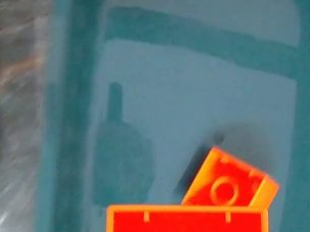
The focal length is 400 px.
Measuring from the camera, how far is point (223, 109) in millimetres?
209

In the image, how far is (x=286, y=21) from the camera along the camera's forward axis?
0.212m

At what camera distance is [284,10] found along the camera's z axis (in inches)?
8.33

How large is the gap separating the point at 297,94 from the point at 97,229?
126 millimetres

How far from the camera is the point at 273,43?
21.2 centimetres

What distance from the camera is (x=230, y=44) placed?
0.683ft

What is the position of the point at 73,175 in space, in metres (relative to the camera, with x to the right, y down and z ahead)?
(-0.039, 0.028, 0.194)

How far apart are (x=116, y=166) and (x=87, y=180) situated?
0.051ft

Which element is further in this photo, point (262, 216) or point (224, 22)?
point (224, 22)

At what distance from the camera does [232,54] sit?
0.209 metres

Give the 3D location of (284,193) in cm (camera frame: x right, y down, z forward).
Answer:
(7.1, 4.3, 21.4)

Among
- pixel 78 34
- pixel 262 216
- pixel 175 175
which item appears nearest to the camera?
pixel 262 216

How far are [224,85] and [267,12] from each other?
0.045 meters

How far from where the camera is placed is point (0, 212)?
0.195 metres

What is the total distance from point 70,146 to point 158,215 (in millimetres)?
117

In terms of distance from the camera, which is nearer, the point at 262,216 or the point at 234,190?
the point at 262,216

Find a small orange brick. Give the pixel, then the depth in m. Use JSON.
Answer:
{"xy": [228, 182], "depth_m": 0.192}

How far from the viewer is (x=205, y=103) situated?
0.207 meters
